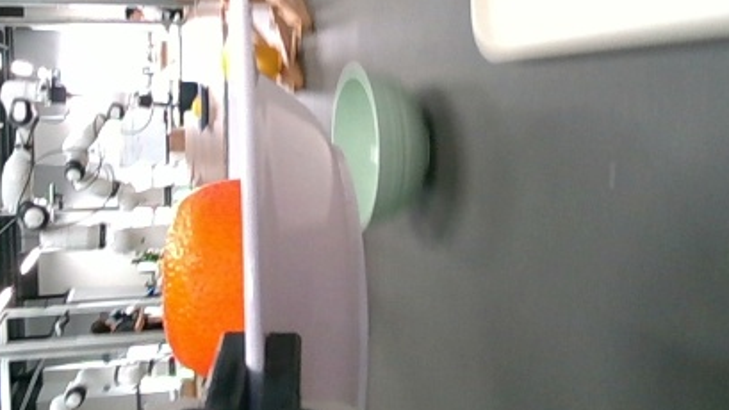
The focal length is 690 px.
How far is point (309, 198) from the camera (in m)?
0.19
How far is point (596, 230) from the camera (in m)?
0.35
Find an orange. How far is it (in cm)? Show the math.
Location: (202, 262)
Endpoints: (200, 188), (204, 375)
Size in pixels = √((204 − 200)² + (375 − 188)²) = 187 px
Real size ≈ 5.9 cm
Depth = focal length × real size / size in pixels = 690 × 5.9 / 187 = 21.8 cm
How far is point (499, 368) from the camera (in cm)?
45.4
